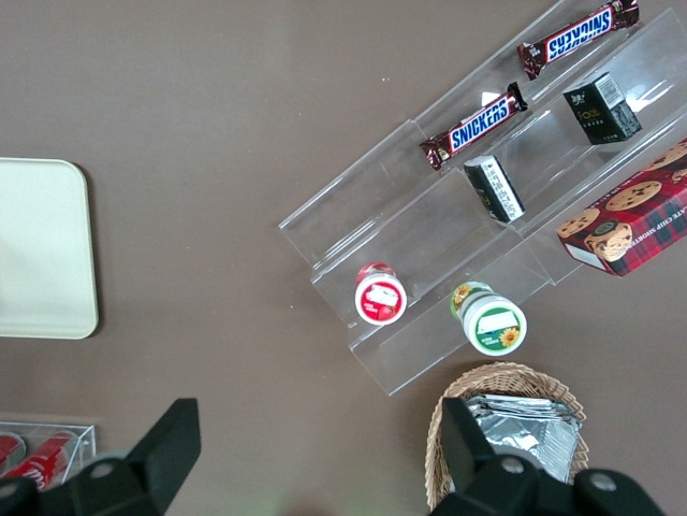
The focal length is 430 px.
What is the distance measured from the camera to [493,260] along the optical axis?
1.683 feet

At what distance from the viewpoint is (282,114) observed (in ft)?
1.825

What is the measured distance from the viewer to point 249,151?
22.24 inches

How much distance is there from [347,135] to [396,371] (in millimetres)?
311

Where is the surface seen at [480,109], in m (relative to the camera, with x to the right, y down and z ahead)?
(0.157, -0.175, 0.515)

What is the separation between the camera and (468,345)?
0.620 m

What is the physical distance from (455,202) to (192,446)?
1.664ft

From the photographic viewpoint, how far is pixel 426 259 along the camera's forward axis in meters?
0.596

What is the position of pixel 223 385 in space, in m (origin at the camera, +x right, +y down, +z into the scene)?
(-0.187, 0.194, 0.633)

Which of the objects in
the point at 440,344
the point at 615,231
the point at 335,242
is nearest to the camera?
the point at 615,231

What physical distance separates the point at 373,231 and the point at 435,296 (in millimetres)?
121

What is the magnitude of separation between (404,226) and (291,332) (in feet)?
0.730

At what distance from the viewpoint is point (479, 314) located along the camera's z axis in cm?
37.4

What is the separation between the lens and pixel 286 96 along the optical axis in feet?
1.810

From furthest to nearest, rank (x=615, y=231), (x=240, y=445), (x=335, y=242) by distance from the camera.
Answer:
(x=240, y=445)
(x=335, y=242)
(x=615, y=231)

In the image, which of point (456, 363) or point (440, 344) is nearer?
point (440, 344)

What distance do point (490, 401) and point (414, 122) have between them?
1.269 ft

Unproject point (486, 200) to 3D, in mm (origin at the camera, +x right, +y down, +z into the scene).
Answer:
(152, -60, 473)

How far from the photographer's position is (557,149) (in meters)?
0.570

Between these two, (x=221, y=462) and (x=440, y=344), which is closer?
(x=440, y=344)

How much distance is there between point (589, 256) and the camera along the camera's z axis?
1.230ft

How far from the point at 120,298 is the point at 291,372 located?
0.868 ft
